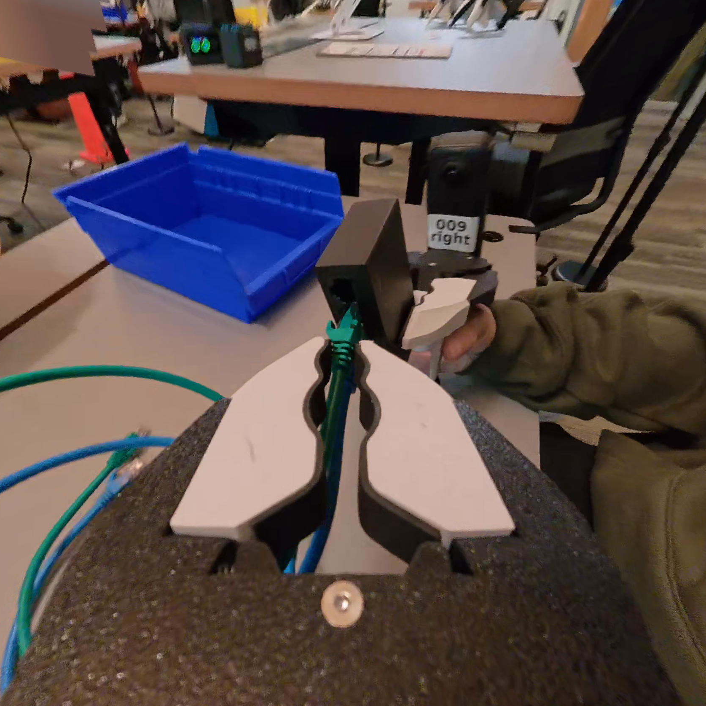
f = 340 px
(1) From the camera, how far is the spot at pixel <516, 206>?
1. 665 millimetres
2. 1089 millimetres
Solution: 2
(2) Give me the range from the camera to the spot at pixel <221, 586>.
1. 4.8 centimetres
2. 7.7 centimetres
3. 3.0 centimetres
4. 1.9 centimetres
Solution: 1
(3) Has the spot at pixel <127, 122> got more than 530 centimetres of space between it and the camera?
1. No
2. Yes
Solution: 1
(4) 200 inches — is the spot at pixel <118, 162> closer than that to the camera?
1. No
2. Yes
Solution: 2
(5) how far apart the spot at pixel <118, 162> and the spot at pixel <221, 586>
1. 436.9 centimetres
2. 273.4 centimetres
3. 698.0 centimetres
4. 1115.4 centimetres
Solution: 2
